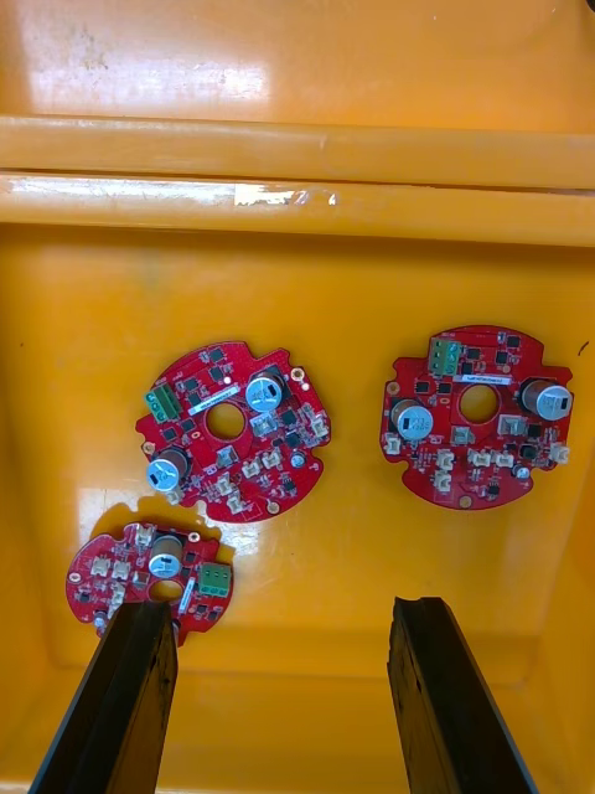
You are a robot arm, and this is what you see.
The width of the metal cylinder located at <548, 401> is 0.6 inches.
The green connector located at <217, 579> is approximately 0.6 inches in width.
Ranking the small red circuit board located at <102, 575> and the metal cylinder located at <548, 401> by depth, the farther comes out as the small red circuit board.
